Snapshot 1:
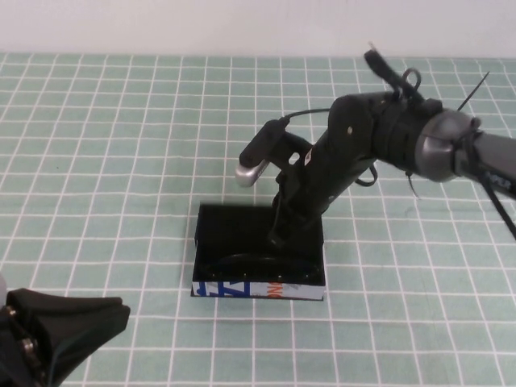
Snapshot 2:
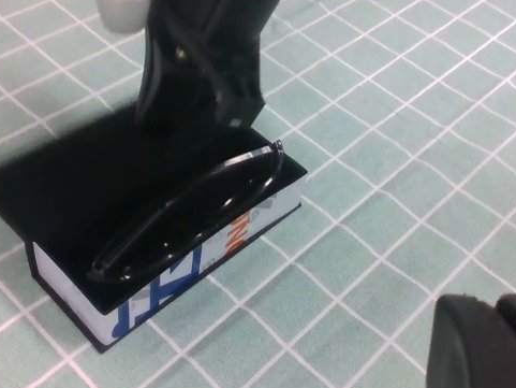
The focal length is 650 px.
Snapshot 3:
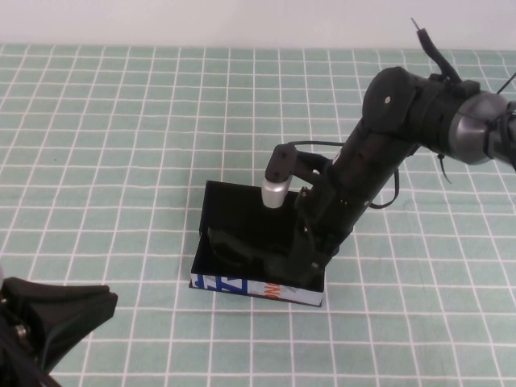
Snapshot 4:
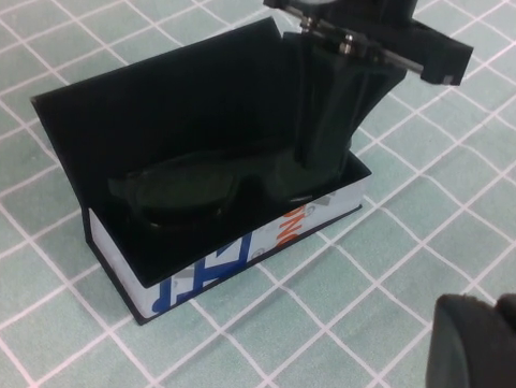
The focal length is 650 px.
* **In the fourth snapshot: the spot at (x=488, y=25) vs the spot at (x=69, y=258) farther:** The spot at (x=488, y=25)
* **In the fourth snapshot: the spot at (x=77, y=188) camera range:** 33.9 cm
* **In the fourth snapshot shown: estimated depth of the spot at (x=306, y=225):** 40.5 cm
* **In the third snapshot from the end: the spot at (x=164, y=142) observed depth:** 38.7 cm
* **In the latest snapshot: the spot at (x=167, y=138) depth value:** 36.9 cm
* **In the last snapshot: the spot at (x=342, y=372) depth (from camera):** 35.8 cm
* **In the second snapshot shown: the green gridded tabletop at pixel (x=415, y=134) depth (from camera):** 50.8 cm
